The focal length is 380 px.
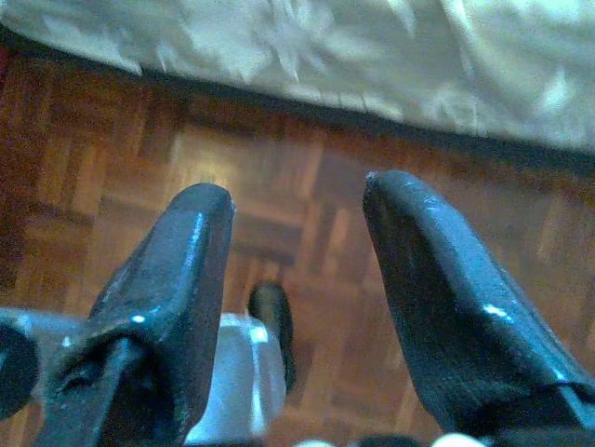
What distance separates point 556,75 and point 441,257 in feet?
1.201

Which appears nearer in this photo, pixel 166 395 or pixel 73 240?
pixel 166 395

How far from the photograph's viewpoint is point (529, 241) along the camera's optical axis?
0.655 metres

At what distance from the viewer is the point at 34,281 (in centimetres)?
72.8

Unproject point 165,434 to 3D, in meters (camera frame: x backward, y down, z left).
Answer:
(-0.063, 0.036, 0.023)

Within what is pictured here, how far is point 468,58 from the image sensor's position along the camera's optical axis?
34.2 cm

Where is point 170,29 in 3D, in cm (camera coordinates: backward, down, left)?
(-43.4, -22.0, 14.9)

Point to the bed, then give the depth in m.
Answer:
[372, 46], 0.365 m

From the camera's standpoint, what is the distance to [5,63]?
679mm

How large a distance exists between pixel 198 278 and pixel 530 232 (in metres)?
0.725

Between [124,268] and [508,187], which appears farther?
[508,187]

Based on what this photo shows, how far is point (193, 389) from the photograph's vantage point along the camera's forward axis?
0.065 metres

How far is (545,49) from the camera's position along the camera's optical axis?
1.012 ft

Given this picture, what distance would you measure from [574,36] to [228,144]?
509 millimetres

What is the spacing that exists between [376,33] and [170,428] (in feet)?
1.194

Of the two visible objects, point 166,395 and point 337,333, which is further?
point 337,333

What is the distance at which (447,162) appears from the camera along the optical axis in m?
0.646

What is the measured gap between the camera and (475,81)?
0.372 metres
